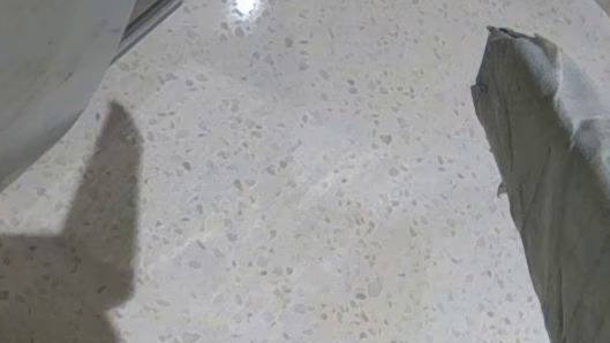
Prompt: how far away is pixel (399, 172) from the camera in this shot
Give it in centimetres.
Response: It's 34.1 centimetres away.

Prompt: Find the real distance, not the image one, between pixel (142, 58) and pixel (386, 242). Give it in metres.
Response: Somewhere around 0.128 metres.

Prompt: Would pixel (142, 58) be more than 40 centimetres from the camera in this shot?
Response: no

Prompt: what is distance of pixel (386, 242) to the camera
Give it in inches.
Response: It's about 12.8 inches away.

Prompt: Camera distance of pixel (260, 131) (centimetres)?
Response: 31.6 centimetres.

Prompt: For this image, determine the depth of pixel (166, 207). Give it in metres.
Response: The camera is 0.286 metres from pixel (166, 207).

